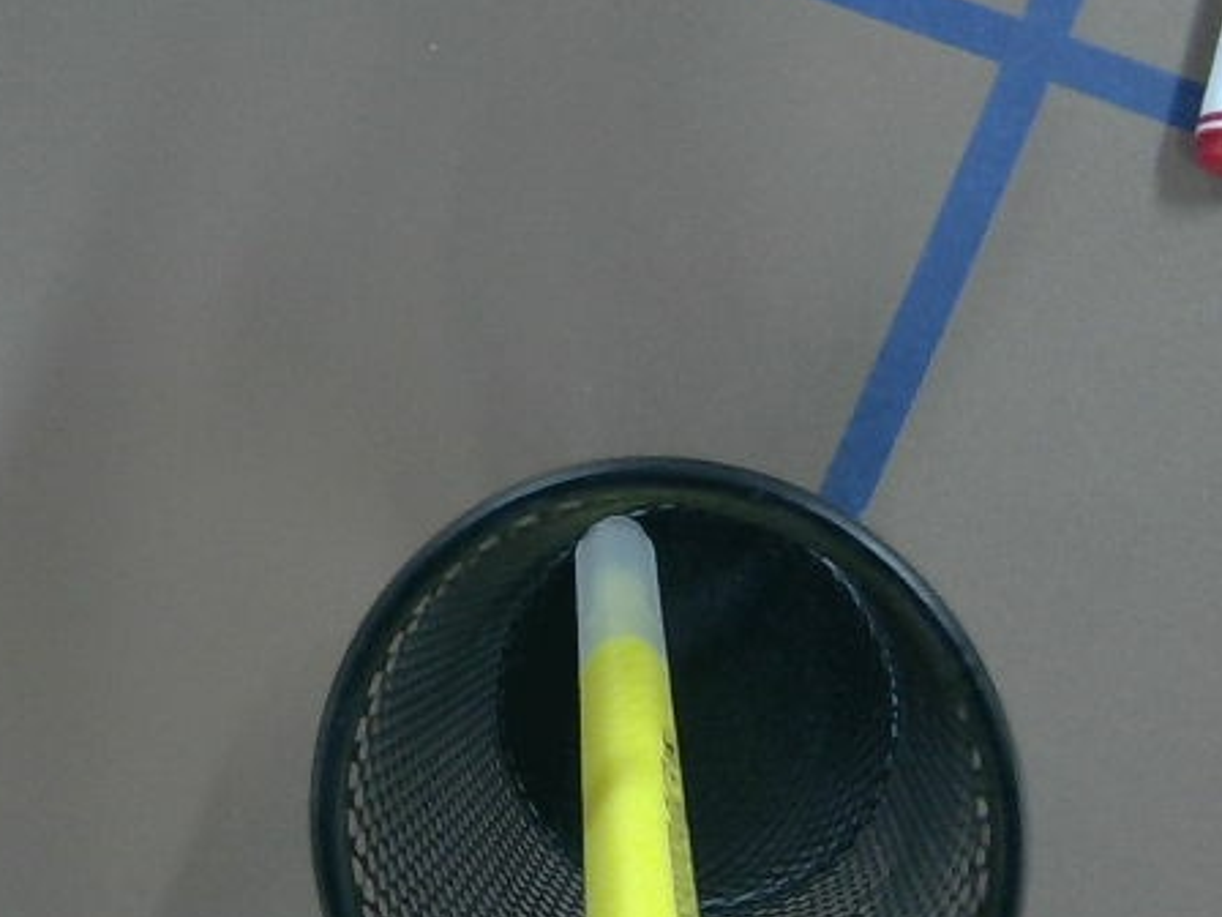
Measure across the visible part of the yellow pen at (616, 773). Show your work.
True size: about 1.4 cm
Edge pixels: (582, 778), (677, 767)
Size in pixels = sqrt((677 - 582)^2 + (778 - 767)^2) = 96 px
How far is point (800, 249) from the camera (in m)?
0.260
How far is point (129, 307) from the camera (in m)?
0.280
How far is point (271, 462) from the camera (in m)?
0.271
